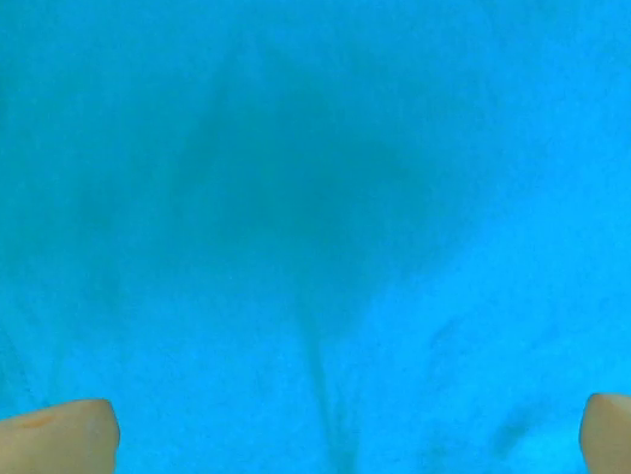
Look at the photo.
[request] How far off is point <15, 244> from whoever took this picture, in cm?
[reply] Somewhere near 16.8 centimeters.
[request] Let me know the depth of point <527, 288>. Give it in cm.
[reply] Somewhere near 14.6 centimeters.
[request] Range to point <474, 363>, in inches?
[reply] Its depth is about 5.9 inches.
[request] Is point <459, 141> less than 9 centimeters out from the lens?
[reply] Nope
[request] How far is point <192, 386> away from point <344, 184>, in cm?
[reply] Roughly 8.6 centimeters in a straight line.
